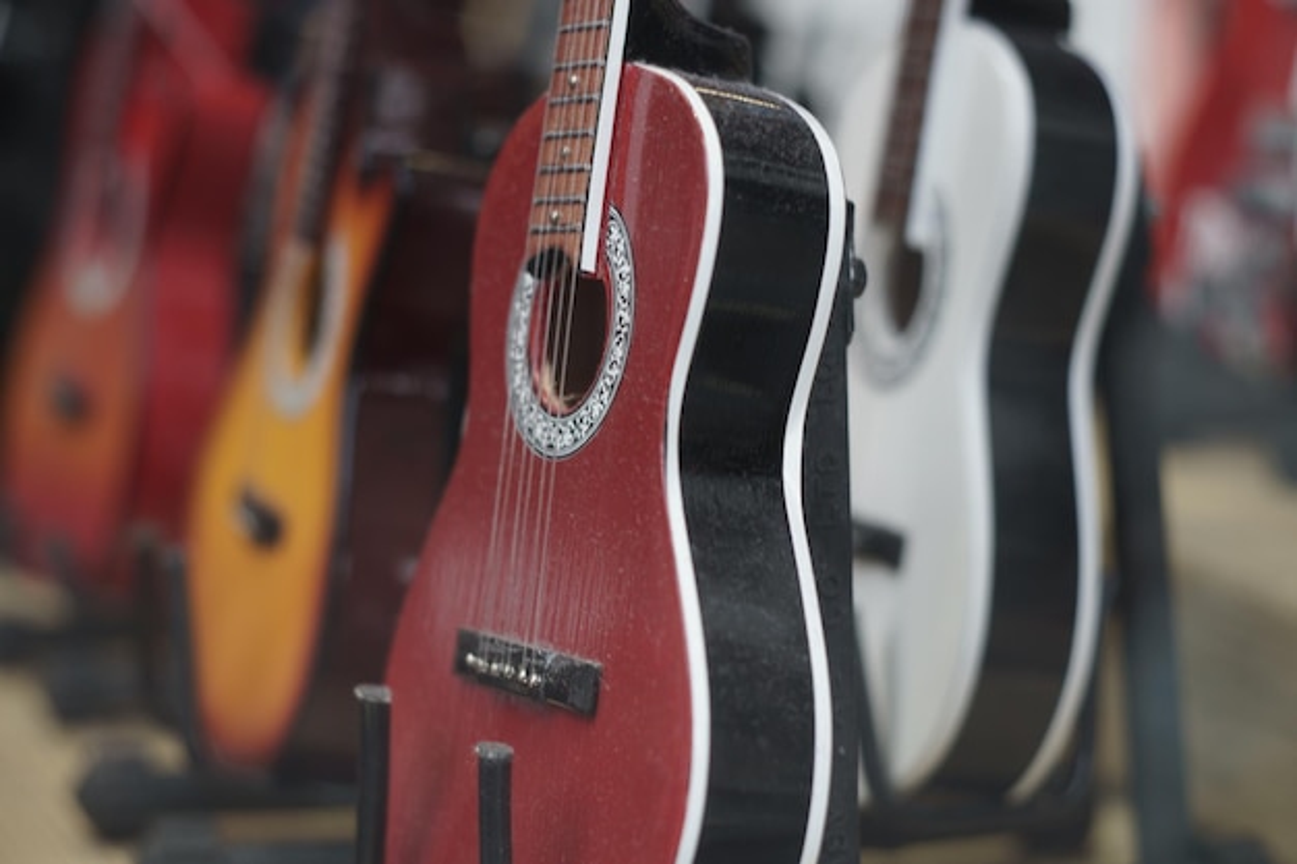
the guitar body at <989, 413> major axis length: 0.103 metres
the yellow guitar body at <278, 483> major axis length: 0.092 metres
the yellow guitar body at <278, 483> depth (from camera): 0.395 metres
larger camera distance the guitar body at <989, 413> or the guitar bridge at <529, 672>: The guitar body
